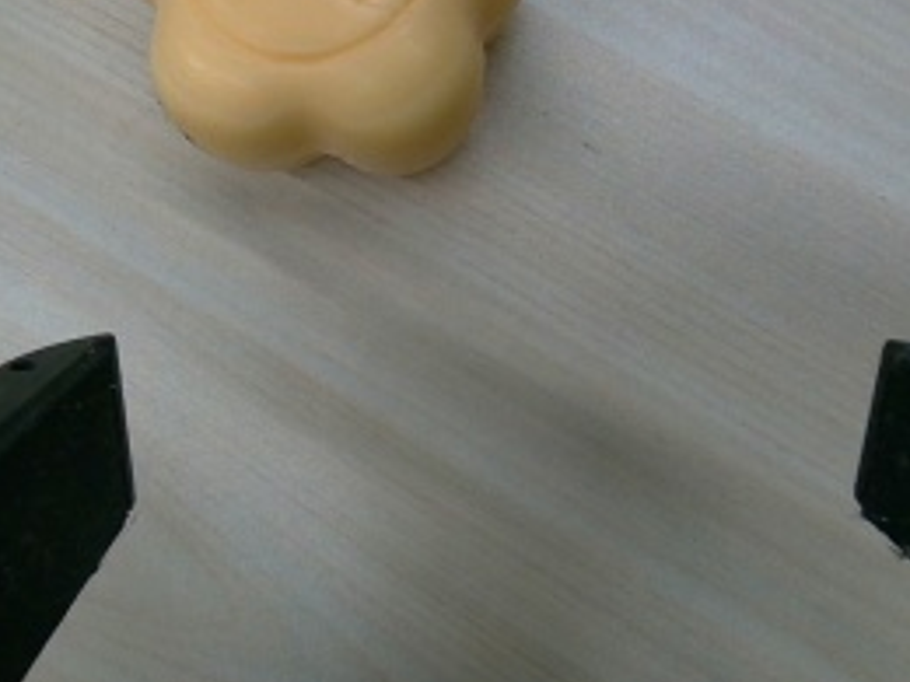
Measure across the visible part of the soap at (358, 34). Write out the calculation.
Physical size ≈ 5.1 cm
Edge pixels: (152, 34), (495, 34)
Size in pixels = 495 − 152 = 343 px
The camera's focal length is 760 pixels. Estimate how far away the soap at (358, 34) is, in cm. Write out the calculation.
Distance from the camera = focal length × physical size / size in pixels = 760 × 5.1 / 343 = 11.3 cm
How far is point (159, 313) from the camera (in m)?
0.144
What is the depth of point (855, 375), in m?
0.135
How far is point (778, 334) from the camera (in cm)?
13.6
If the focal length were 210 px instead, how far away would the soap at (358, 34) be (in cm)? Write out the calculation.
Distance from the camera = focal length × physical size / size in pixels = 210 × 5.1 / 343 = 3.1 cm
